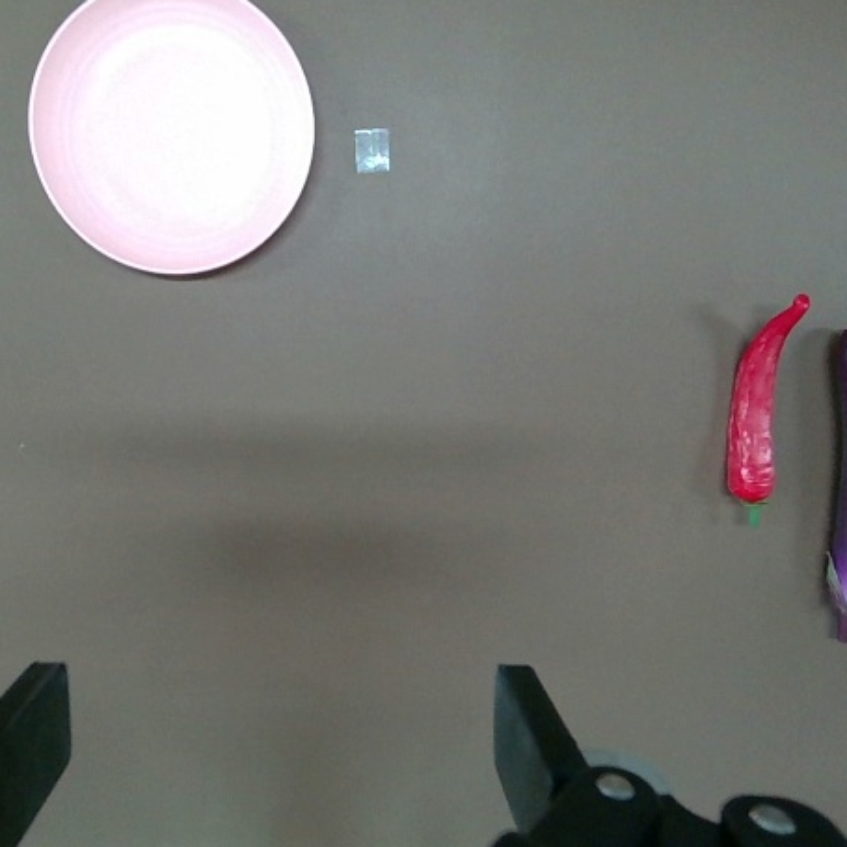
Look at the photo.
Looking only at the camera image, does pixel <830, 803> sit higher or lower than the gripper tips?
lower
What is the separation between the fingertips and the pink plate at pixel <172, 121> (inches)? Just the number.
17.6
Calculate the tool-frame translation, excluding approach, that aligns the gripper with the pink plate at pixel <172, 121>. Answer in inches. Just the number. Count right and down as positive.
(-4.0, -9.2)
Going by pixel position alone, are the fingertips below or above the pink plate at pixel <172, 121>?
below
